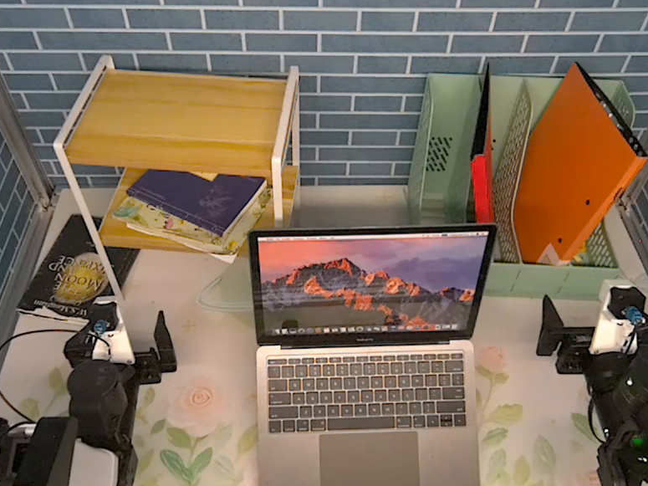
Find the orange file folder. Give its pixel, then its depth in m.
(582, 150), 0.851 m
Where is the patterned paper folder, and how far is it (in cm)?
(519, 120), 106.0 cm
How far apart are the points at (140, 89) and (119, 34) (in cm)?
16.7
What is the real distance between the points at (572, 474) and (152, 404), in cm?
62.7
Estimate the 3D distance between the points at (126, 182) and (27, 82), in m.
0.272
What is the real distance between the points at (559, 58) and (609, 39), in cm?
7.9
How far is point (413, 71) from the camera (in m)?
1.057
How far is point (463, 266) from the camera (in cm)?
78.0
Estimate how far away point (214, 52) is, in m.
1.031
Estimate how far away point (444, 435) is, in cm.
85.3
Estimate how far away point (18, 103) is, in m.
1.113
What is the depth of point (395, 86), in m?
1.076
